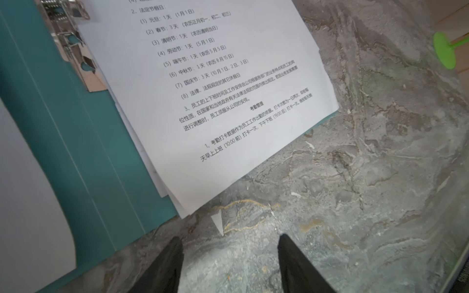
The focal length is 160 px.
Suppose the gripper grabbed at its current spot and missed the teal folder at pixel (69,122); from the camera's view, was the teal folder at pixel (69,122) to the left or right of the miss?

left

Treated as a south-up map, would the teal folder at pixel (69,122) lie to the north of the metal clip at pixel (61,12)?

yes

